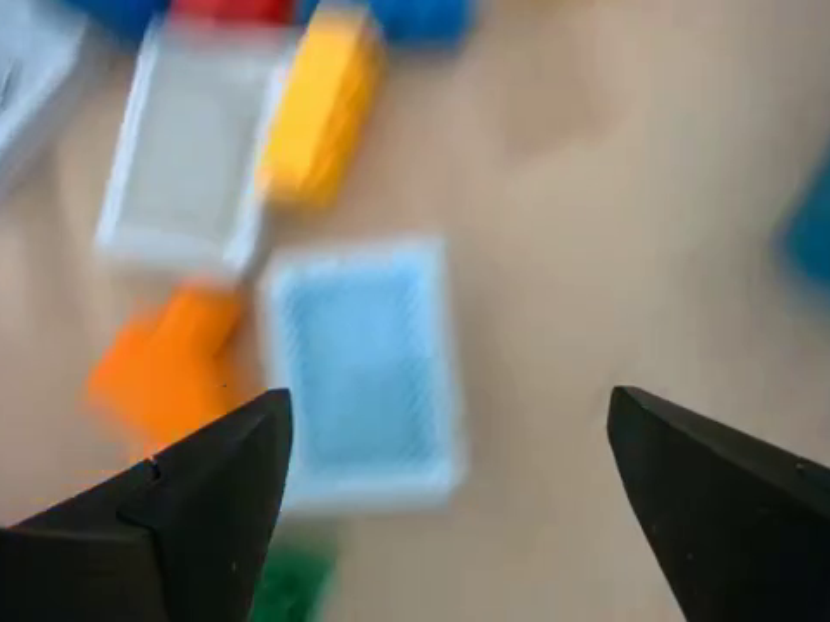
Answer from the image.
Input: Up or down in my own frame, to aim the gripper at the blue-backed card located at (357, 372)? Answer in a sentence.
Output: To aim directly at the blue-backed card located at (357, 372), the end effector must shift, in its own frame, down.
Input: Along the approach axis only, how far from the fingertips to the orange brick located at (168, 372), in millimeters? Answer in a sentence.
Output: Projected onto the approach axis, the distance from the fingertips to the orange brick located at (168, 372) comes to 89 millimeters.
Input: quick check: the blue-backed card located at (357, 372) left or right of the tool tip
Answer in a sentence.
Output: The lateral correction needed for the blue-backed card located at (357, 372) is to the left.
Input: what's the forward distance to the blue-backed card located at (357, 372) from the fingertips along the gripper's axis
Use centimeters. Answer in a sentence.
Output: The approach depth from the fingertips to the blue-backed card located at (357, 372) is about 9.0 centimeters.
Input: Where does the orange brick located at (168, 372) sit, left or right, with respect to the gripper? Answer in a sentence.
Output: Relative to the gripper, the orange brick located at (168, 372) is on the left.
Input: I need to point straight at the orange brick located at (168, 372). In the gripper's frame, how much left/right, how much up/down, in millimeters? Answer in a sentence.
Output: In the gripper's frame, pointing the fingers straight at the orange brick located at (168, 372) calls for a shift of 94 millimeters to the left and 36 millimeters down.
